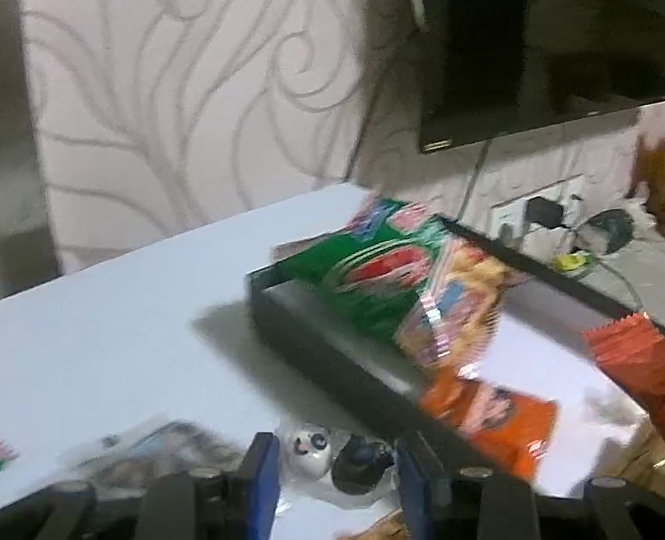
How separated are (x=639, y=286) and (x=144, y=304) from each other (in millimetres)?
1093

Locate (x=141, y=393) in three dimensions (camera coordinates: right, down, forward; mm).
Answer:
(-109, 69, 331)

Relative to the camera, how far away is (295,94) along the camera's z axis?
681 millimetres

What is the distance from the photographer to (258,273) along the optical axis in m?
0.369

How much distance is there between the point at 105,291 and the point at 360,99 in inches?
17.43

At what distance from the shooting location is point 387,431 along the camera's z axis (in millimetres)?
293

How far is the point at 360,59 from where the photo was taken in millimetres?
720

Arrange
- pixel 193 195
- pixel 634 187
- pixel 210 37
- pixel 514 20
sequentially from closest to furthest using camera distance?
pixel 210 37 → pixel 193 195 → pixel 514 20 → pixel 634 187

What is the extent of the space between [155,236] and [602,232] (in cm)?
103.0

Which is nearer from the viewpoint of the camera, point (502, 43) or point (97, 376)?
point (97, 376)

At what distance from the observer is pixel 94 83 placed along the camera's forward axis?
0.523 m

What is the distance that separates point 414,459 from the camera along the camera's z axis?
0.121 m

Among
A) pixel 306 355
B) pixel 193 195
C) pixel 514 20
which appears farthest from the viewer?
pixel 514 20

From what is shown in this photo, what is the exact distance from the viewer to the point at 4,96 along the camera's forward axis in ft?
1.368

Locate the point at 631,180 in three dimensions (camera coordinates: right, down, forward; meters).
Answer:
(0.776, -0.240, 1.446)

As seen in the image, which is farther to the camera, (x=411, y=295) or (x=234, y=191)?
(x=234, y=191)

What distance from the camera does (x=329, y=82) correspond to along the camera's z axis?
2.318ft

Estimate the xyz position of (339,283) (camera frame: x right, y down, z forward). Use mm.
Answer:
(4, 8, 363)

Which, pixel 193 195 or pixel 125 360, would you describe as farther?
pixel 193 195

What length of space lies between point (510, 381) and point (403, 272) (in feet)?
0.297

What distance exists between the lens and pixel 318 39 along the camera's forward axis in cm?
67.1

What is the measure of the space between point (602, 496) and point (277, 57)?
63.1cm

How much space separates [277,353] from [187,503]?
27.6 cm
